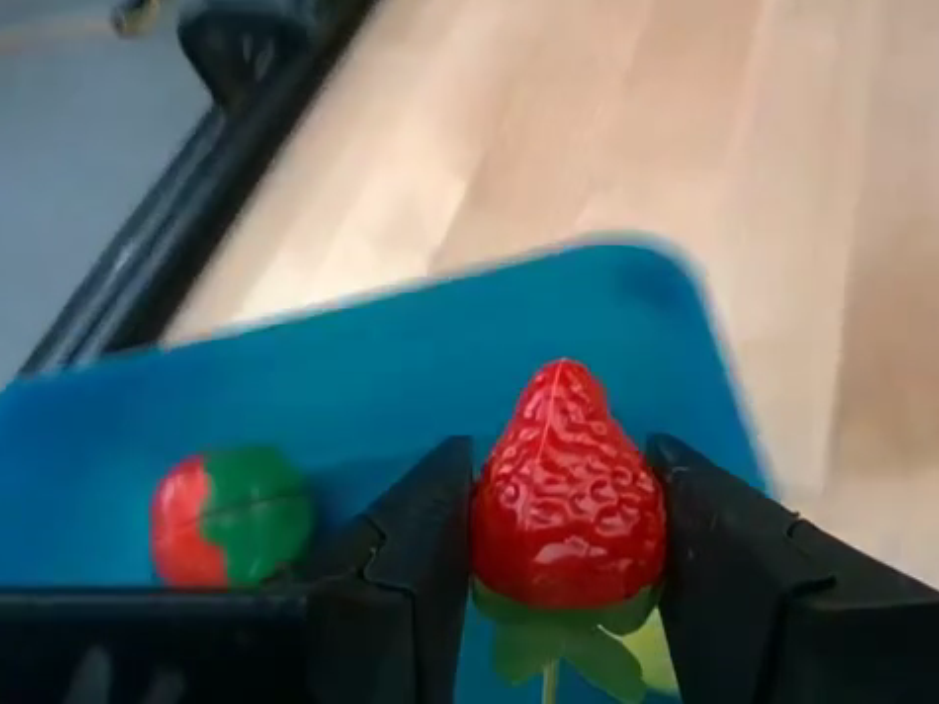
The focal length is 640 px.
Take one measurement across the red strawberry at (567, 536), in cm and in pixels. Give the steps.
Actual size ~ 4.2 cm
Edge pixels: (567, 360), (567, 661)
Size in pixels = 661 - 360 = 301 px
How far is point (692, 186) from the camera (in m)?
0.231
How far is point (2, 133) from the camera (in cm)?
203.3
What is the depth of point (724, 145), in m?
0.238
